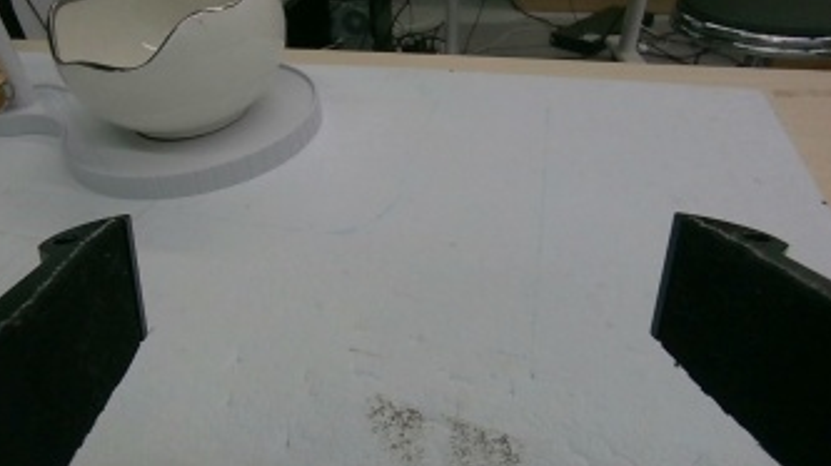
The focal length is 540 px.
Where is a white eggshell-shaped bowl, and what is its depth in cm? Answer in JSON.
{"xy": [138, 46], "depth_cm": 35.8}
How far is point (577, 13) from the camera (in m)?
2.302
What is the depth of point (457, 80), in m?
0.387
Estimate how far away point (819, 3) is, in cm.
95.6
